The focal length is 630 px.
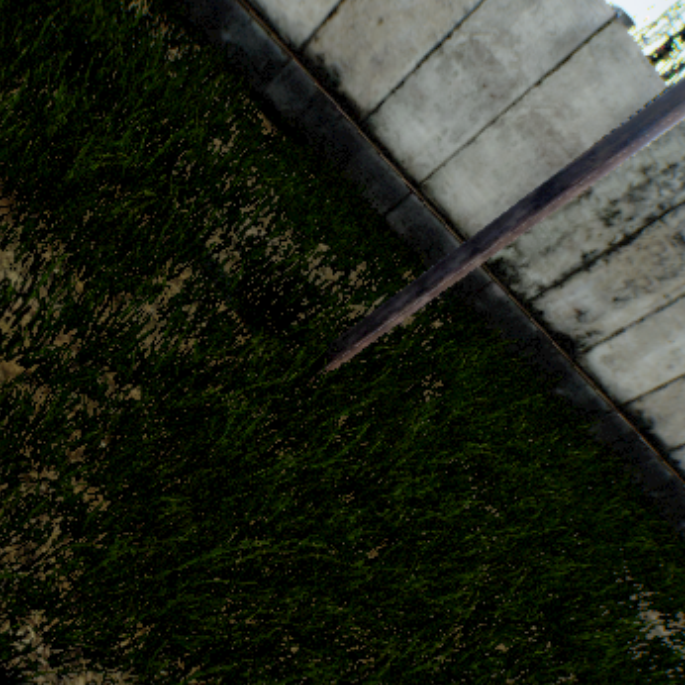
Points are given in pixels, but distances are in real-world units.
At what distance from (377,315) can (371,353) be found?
4.89 ft

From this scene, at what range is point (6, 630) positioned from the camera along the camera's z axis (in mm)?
2716

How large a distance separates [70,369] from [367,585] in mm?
2672

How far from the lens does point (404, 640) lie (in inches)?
175

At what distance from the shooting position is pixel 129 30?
6632 mm

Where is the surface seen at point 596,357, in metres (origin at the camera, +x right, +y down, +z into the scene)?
(3.86, 0.27, 10.32)

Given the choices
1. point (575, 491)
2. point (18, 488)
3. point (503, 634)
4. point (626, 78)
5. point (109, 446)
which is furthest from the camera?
point (575, 491)

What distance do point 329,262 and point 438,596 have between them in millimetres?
4062

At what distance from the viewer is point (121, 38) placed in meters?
6.55

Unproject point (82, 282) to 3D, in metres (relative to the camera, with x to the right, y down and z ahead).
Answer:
(-1.95, -0.44, 4.54)

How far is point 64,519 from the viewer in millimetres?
3316

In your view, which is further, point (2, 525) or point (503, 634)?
point (503, 634)

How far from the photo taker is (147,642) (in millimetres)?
3188

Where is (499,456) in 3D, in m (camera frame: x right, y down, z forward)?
(1.73, 1.31, 7.32)

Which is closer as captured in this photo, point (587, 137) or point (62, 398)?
point (62, 398)

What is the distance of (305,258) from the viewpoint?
686cm

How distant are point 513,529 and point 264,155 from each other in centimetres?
533

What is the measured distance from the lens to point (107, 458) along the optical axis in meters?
3.80

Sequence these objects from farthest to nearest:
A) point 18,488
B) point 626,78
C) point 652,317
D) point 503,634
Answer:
point 652,317
point 626,78
point 503,634
point 18,488

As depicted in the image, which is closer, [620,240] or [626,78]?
[626,78]

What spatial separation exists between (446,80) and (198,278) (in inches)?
193

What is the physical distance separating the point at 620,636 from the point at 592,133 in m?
6.14

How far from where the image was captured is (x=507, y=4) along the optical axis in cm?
801
